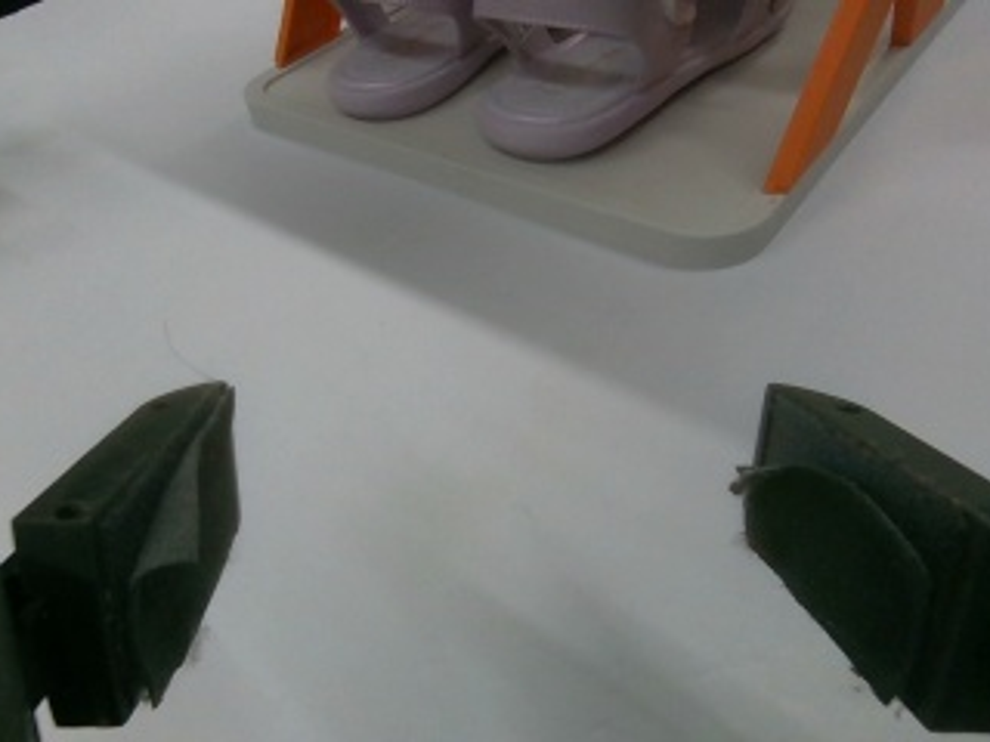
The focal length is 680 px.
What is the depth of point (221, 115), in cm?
32.6
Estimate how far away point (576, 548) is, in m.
0.15
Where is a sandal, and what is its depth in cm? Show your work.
Position in the image: (422, 51)
Endpoints: (341, 60), (487, 60)
Apparent size = 487 - 341 = 146 px
Physical size ~ 6.2 cm
Distance from the camera = focal length * physical size / apparent size = 680 * 6.2 / 146 = 28.9 cm
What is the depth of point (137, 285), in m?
0.24
